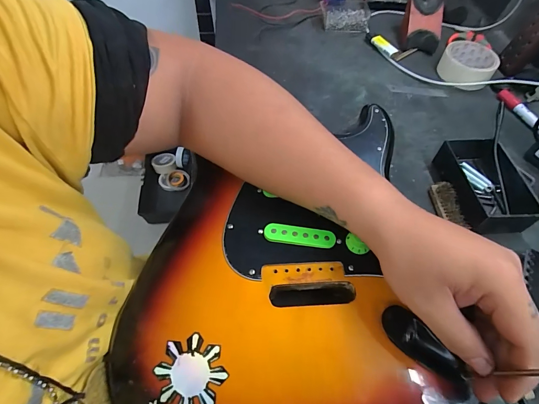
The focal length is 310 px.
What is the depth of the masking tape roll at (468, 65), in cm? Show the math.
Opposite edges: (443, 51), (492, 76)
Physical size: about 9.7 cm
Size in pixels = sqrt((492 - 443)^2 + (76 - 51)^2) = 55 px
Distance = focal length * physical size / size in pixels = 310 * 9.7 / 55 = 54.7 cm
